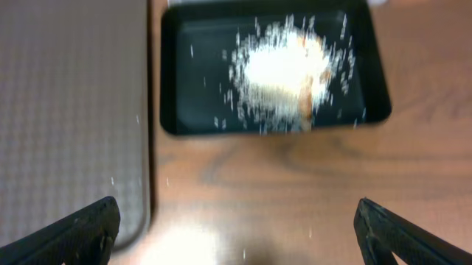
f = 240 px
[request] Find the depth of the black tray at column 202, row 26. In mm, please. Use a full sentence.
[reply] The estimated depth of the black tray from the camera is 348 millimetres.
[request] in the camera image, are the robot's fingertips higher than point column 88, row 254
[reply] Yes.
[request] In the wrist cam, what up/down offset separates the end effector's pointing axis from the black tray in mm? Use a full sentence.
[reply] In the tool frame, the up-or-down offset from the tool line to the black tray is 67 millimetres up.
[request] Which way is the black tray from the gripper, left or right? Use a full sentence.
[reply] Relative to the end effector, the black tray falls on the left.
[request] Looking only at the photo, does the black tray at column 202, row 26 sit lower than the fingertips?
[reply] No.
